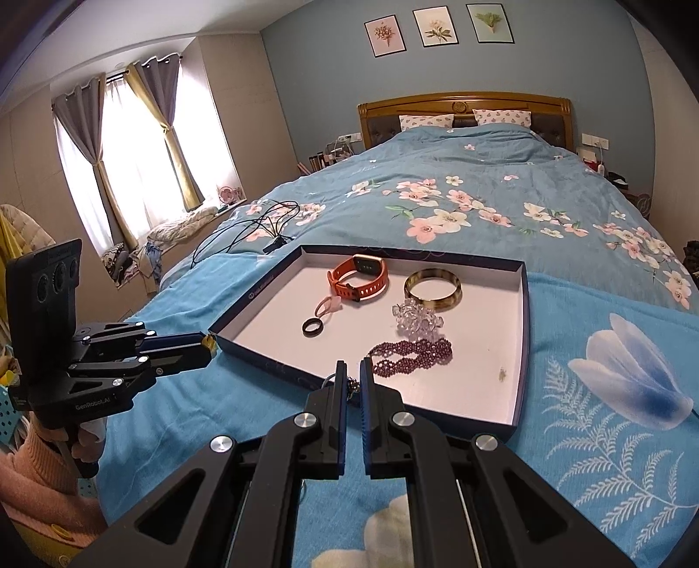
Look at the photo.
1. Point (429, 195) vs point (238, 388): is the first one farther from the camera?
yes
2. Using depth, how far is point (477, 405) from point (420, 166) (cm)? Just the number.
95.6
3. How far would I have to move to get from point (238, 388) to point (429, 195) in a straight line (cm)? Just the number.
63.7
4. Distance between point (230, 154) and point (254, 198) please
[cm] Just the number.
52.0
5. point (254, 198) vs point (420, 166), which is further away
point (254, 198)
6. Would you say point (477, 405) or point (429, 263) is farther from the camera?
point (429, 263)
